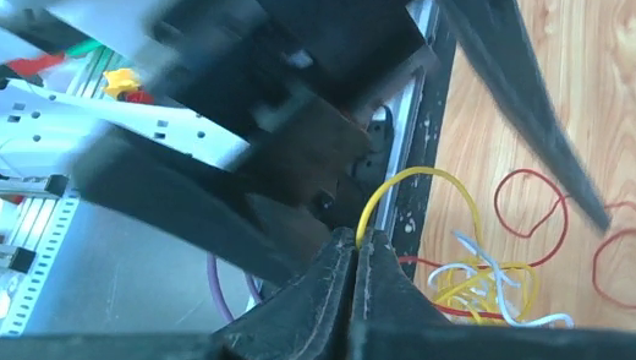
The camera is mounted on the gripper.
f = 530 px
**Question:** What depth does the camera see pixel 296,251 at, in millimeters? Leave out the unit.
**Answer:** 176

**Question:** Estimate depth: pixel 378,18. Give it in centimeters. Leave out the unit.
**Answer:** 15.9

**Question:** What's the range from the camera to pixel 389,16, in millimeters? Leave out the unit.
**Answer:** 160

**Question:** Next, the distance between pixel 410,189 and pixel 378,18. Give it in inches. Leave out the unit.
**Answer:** 13.9

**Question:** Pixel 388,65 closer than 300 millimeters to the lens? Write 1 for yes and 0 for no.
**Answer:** 1

